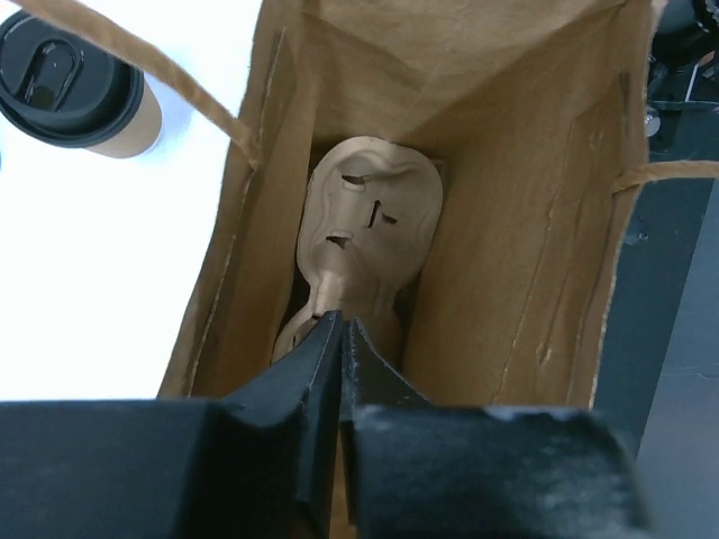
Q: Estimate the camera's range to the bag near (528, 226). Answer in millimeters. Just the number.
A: 179
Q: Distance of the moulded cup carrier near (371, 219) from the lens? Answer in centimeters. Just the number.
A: 29.4
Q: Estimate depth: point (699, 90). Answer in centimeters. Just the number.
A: 40.9
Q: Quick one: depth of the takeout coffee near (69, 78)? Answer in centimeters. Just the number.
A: 26.1
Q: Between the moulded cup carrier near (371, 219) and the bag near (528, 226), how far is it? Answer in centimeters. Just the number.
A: 13.1
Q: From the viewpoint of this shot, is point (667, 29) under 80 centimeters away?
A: Yes
